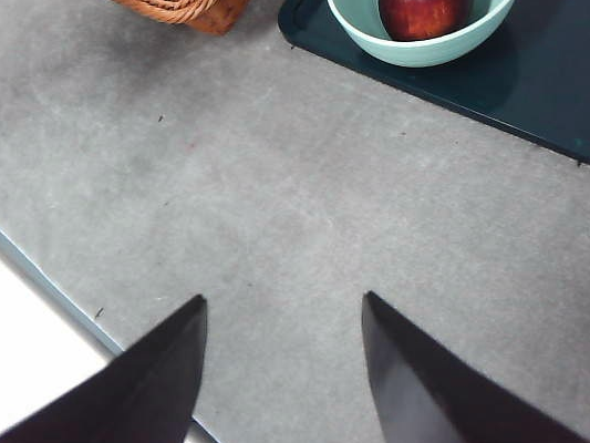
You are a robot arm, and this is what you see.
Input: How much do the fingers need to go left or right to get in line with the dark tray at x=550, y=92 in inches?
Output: 6.4 right
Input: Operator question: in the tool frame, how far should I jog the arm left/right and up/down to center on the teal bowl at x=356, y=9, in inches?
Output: 2.0 right / 2.5 up
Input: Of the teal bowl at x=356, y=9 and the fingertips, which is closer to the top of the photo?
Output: the teal bowl at x=356, y=9
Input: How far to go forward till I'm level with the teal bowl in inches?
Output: 10.0
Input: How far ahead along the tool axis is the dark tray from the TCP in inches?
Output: 8.0
